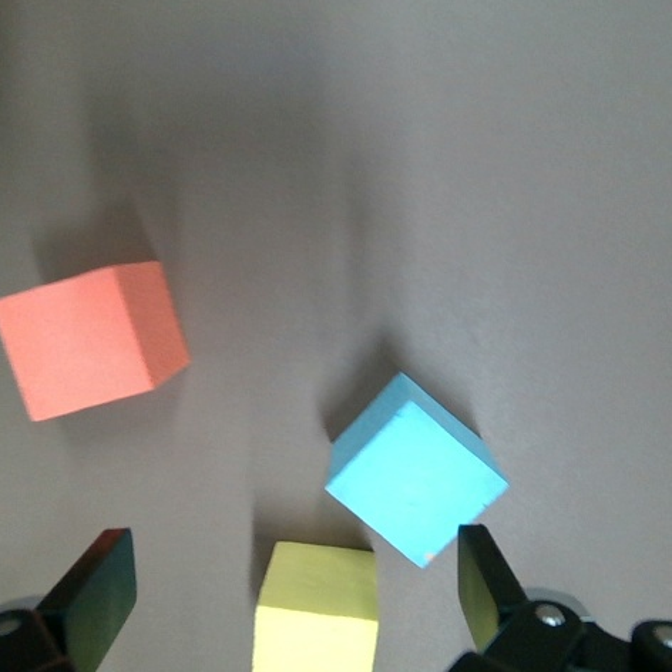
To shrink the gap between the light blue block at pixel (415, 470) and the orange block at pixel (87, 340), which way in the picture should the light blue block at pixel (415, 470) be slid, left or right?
left

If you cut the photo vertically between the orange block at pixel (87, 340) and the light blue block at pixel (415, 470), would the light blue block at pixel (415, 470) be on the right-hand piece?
yes

